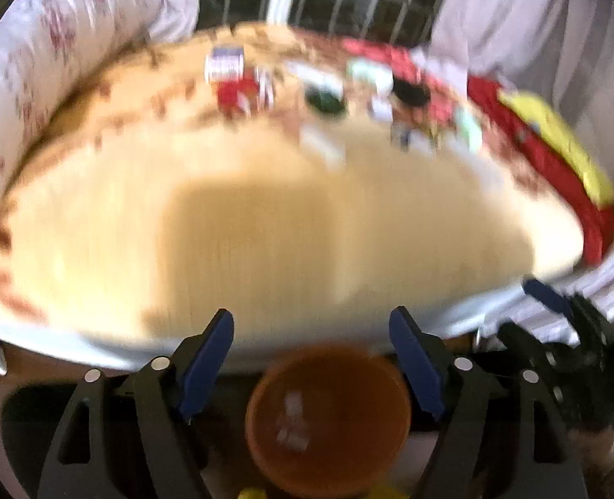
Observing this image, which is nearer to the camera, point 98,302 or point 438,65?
point 98,302

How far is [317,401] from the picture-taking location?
487 mm

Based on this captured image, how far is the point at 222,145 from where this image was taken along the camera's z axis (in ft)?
0.601

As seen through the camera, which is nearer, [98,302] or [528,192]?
[98,302]

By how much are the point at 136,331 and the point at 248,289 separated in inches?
2.90

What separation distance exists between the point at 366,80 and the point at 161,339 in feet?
1.474

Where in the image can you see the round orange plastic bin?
(328,474)

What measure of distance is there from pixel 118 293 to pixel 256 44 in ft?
1.805

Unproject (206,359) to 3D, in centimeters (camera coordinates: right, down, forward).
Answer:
(-3.7, 4.0, 8.4)

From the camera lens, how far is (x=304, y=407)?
47.4 cm

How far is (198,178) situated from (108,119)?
7.21 inches

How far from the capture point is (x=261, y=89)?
0.742 feet

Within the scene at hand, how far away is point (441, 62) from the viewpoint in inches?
21.01

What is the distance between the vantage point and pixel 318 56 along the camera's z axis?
445 mm

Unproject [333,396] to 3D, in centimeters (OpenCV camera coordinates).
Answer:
(5.6, 31.8, 49.5)

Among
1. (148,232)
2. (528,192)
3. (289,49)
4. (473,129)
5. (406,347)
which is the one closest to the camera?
(406,347)

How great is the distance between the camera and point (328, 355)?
0.373 meters

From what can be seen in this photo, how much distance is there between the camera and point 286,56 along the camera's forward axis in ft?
1.331
